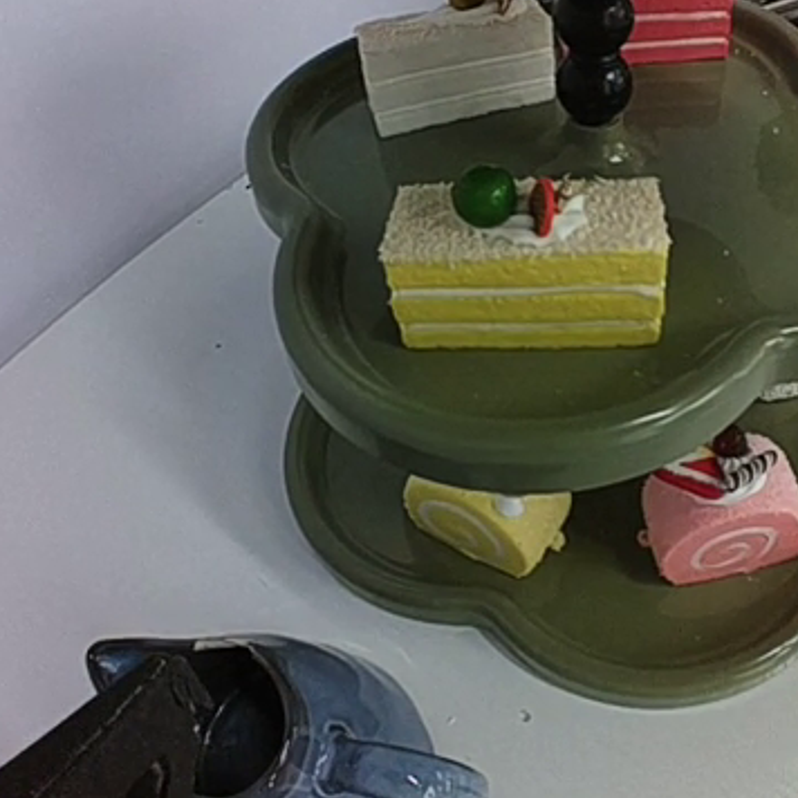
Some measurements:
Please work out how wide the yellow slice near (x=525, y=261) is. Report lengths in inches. 1.6
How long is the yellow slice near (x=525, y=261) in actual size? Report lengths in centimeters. 6.5
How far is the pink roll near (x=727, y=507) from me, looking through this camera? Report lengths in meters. 0.246
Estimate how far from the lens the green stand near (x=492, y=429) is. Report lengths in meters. 0.166
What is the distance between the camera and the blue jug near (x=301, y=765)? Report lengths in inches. 7.0
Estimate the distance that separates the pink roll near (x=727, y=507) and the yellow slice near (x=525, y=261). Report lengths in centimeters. 12.7
